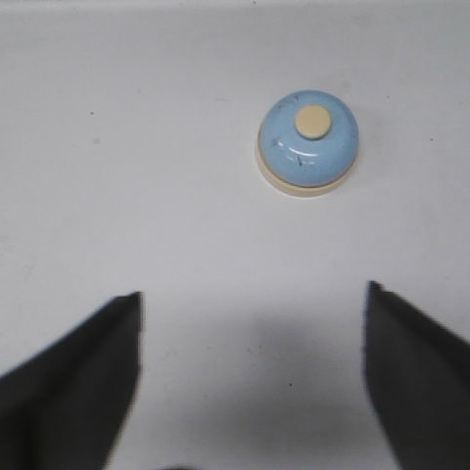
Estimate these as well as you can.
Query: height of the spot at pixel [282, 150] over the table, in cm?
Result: 3.2 cm.
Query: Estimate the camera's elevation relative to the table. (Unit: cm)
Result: 28.6 cm.
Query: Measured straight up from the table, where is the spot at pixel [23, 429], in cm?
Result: 21.1 cm.
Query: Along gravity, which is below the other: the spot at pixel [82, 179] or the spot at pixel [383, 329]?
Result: The spot at pixel [82, 179].
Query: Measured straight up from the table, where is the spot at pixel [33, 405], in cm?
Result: 21.1 cm.
